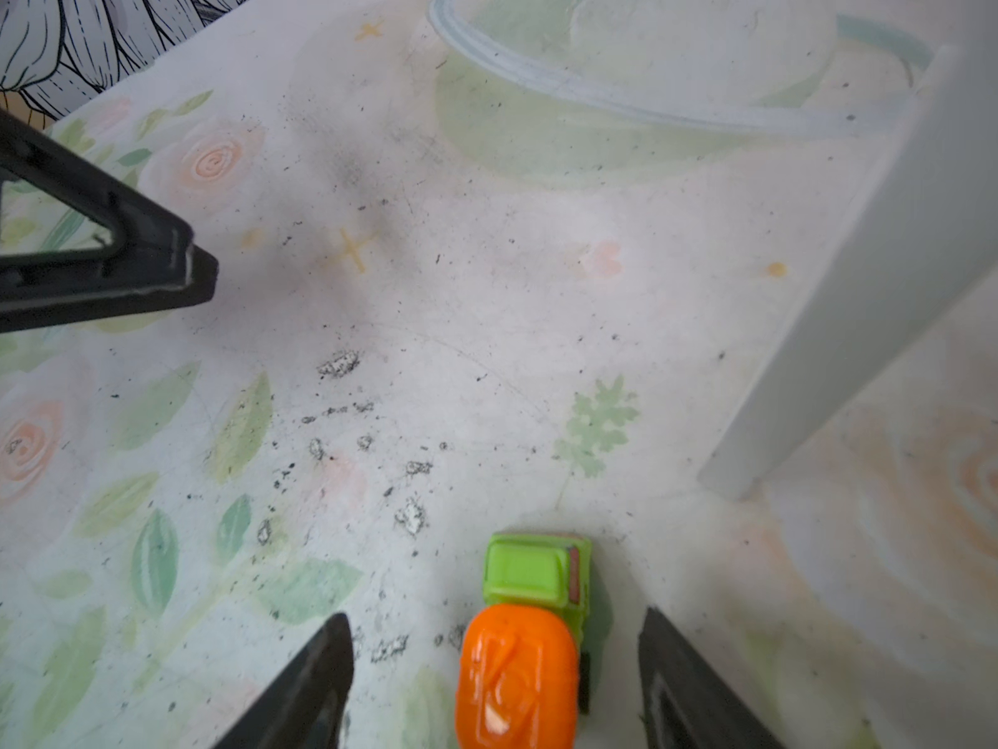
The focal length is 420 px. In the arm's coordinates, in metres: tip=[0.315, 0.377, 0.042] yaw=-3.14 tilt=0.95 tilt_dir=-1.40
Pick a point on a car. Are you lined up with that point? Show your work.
Car: pixel (523, 648)
Where the gripper would land, going straight down: (490, 635)
Gap right in the picture: about 0.008 m
Gap up in the picture: about -0.002 m
Picture right, in the arm's axes = (cos(yaw), sin(yaw)) = (cos(-3.14), sin(-3.14)) = (-1.000, -0.002)
Picture up, in the arm's axes = (-sin(yaw), cos(yaw)) = (0.002, -1.000)
Move = gap right * picture right + gap up * picture up = 0.008 * (-1.000, -0.002) + (-0.002) * (0.002, -1.000) = (-0.008, 0.002) m
Target = tip + move = (0.315, 0.377) + (-0.008, 0.002) = (0.307, 0.379) m
Distance to move = sqrt((-0.008)^2 + 0.002^2) = 0.008 m
Lined up (within 0.02 m)? 0.008 < 0.02, so yes
